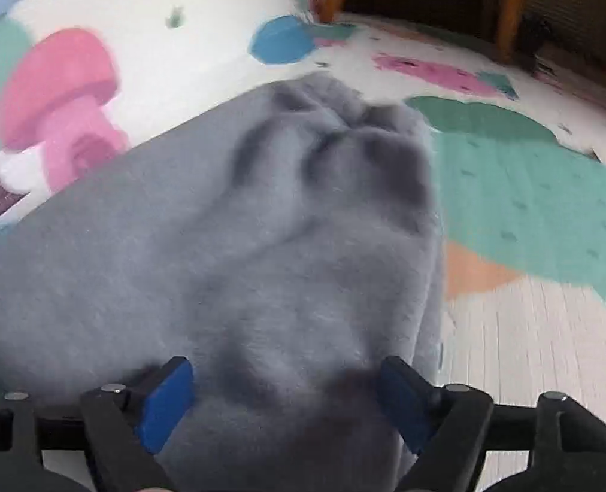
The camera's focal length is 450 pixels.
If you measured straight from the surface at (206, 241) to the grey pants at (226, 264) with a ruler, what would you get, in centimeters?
1.4 cm

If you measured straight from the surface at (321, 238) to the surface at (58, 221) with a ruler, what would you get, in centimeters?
11.5 cm

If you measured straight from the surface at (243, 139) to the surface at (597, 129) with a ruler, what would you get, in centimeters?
59.9 cm

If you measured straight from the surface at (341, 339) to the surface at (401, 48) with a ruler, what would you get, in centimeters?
67.9 cm

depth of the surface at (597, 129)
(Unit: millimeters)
It's about 552 mm away.

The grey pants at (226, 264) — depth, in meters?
The grey pants at (226, 264) sits about 0.182 m away.

